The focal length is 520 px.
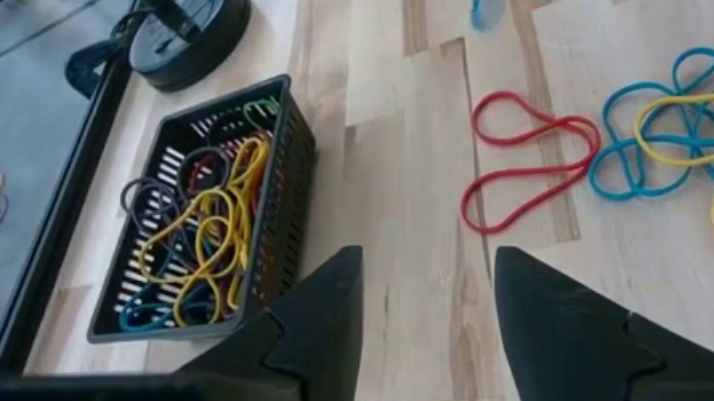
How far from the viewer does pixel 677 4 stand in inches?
10.17

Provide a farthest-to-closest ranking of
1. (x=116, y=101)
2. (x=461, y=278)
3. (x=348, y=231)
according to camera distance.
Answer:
(x=116, y=101) > (x=348, y=231) > (x=461, y=278)

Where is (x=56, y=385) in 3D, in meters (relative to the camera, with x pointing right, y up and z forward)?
(-0.020, -0.012, 0.036)

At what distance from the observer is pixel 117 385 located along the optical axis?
36mm

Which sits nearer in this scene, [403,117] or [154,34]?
[403,117]

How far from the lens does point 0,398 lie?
36mm

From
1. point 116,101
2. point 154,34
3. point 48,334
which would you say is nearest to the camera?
point 48,334

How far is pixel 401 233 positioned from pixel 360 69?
5.46 inches

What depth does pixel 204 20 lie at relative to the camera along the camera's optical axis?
462mm

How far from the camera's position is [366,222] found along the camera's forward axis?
0.981ft

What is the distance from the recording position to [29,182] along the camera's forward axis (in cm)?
247.0

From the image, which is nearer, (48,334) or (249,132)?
(249,132)

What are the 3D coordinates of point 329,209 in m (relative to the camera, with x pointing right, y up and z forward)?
(-0.016, -0.005, 0.319)

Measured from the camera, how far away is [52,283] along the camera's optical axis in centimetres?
43.3

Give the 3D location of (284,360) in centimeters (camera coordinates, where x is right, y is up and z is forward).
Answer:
(-0.8, -1.9, 6.2)

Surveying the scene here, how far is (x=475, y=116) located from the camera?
294 millimetres

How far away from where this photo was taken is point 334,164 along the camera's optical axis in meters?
0.335

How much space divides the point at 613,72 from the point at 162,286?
0.281 m

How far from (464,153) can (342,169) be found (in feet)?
0.265

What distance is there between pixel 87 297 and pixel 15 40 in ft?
12.943

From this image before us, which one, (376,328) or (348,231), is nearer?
(376,328)

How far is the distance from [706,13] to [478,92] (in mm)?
121

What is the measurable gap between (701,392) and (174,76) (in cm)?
48.2
